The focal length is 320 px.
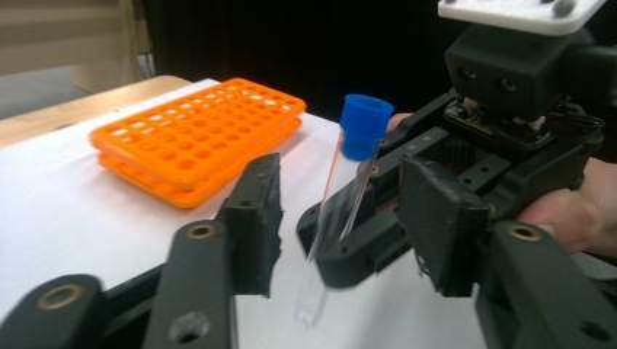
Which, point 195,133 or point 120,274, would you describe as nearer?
point 120,274

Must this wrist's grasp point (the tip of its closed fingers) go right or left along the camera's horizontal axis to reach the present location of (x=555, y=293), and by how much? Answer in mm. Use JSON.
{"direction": "right", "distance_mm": 34}

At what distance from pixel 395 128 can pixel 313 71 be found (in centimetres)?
99.8

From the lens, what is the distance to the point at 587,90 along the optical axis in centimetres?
12.8

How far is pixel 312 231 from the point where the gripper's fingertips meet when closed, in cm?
3.2

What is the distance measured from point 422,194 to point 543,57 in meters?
0.086

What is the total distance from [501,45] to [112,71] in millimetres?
1983

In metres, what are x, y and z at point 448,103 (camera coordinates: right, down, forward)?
(0.079, -0.040, 0.177)

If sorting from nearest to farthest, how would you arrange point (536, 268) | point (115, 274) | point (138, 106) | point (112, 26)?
point (536, 268), point (115, 274), point (138, 106), point (112, 26)

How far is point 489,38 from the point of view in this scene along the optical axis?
144mm

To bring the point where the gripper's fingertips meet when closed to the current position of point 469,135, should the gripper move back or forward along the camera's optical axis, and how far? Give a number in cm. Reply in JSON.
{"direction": "forward", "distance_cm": 4.7}

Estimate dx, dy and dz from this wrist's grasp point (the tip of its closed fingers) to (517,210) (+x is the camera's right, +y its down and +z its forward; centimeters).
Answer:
(7.2, 1.2, 1.1)

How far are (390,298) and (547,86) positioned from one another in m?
0.193

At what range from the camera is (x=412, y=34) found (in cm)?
87.9

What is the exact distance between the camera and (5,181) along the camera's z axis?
29.6 centimetres

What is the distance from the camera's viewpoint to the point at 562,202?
0.127m

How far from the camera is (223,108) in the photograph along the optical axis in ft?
1.272

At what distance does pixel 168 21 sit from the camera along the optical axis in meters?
1.292

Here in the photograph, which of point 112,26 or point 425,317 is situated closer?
point 425,317

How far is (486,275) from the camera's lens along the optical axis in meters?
0.073

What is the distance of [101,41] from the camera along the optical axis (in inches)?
59.89

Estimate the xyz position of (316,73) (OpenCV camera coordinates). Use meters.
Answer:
(0.029, -0.357, 1.114)

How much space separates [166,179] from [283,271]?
0.128 metres

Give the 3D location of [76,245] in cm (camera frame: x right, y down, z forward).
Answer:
(-18.6, 5.7, 25.2)

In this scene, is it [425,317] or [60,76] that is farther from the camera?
[60,76]

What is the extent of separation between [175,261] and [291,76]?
1186 millimetres

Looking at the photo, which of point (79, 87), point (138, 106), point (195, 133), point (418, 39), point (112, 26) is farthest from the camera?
point (79, 87)
